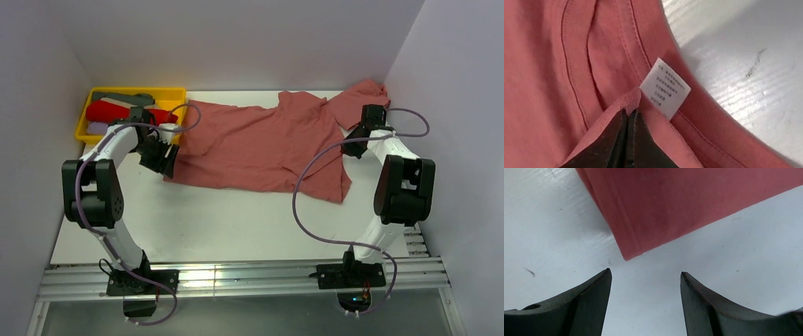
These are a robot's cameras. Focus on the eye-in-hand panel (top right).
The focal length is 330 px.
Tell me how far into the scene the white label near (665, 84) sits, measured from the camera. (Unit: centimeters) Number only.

19.1

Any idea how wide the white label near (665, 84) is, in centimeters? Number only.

2.6

